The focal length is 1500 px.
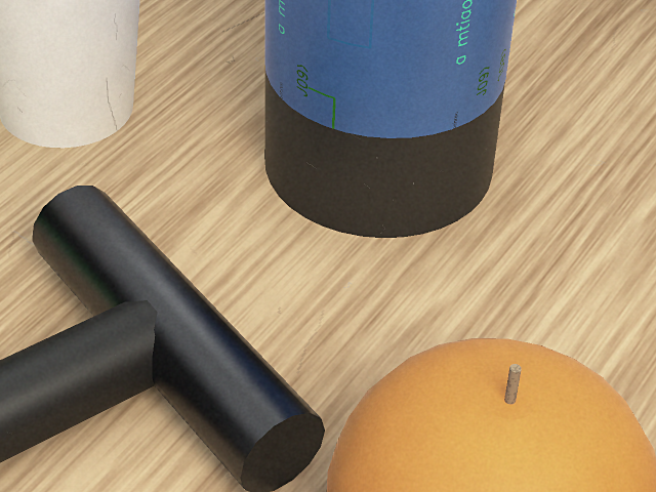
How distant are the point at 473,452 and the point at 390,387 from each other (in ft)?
0.100

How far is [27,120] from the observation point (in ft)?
1.617

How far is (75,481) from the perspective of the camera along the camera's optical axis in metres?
0.397

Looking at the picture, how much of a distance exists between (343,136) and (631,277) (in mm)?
100

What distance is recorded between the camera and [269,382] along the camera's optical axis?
391mm

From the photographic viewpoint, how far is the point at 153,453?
405 mm

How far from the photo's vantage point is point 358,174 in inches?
17.93

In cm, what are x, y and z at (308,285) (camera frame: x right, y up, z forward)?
(-0.6, -1.2, 45.5)

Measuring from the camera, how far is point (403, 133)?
0.444 m

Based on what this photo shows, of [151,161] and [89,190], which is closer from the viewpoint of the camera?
[89,190]

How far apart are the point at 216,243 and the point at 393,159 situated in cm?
6.2

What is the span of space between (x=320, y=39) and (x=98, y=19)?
7.9cm

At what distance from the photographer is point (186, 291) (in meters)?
0.415

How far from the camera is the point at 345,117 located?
0.442m

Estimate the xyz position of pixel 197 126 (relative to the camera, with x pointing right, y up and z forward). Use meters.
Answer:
(-0.045, 0.041, 0.511)

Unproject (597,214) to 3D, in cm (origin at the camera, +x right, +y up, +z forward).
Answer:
(8.7, 1.0, 48.3)

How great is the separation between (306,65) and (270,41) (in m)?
0.021

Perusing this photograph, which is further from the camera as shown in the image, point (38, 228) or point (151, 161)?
point (151, 161)

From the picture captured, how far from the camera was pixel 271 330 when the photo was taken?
44.0cm

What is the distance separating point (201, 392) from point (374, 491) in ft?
0.266
